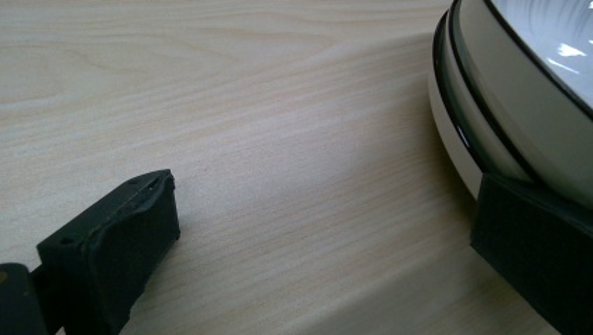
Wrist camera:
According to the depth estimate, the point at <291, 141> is 12.8 centimetres from the camera.
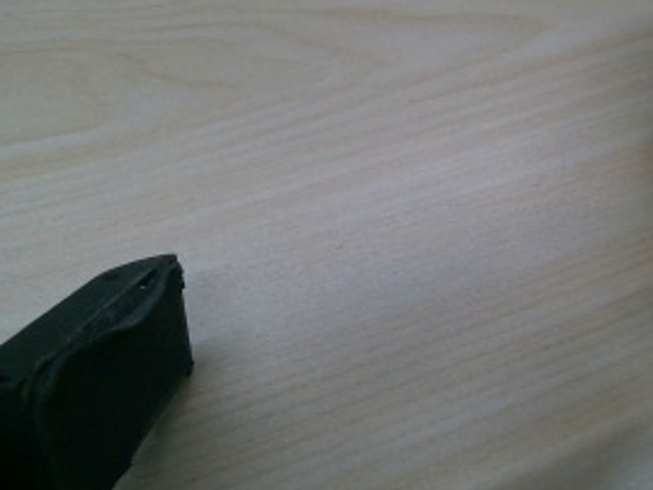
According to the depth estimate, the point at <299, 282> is 11.5 centimetres from the camera.
